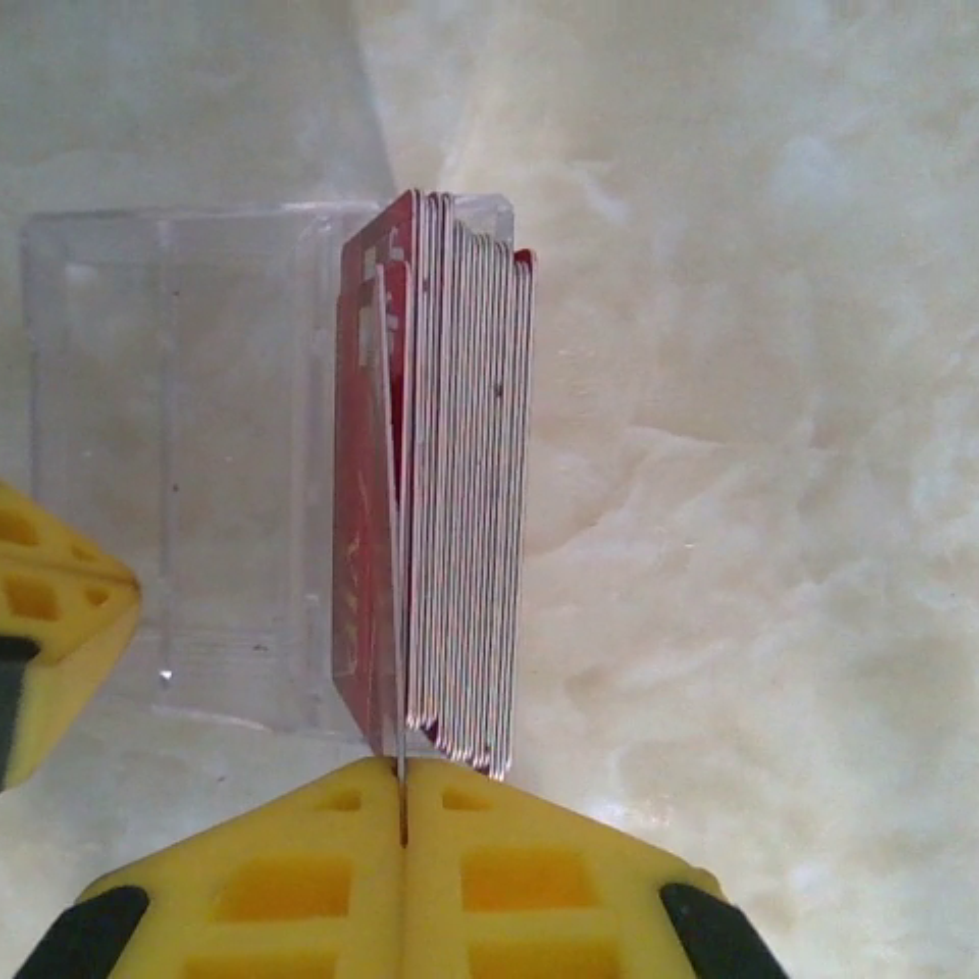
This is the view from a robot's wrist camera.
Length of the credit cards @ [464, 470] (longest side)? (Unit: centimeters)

8.7

